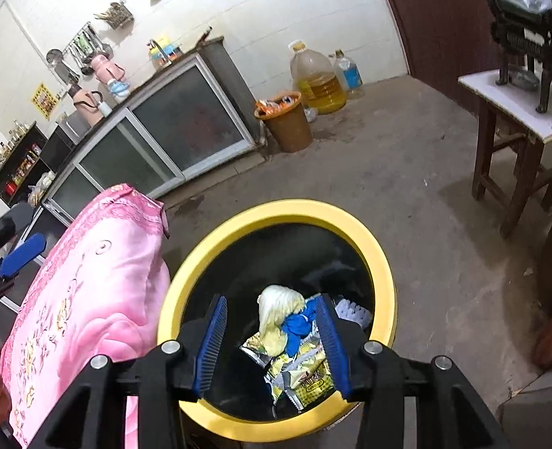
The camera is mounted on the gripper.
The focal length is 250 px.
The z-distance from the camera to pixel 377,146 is 105.5 cm.
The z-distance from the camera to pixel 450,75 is 93.0 cm.
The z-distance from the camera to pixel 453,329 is 48.3 cm.
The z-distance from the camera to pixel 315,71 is 128.1 cm.
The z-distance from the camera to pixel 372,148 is 106.4 cm.
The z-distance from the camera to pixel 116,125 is 107.8 cm.
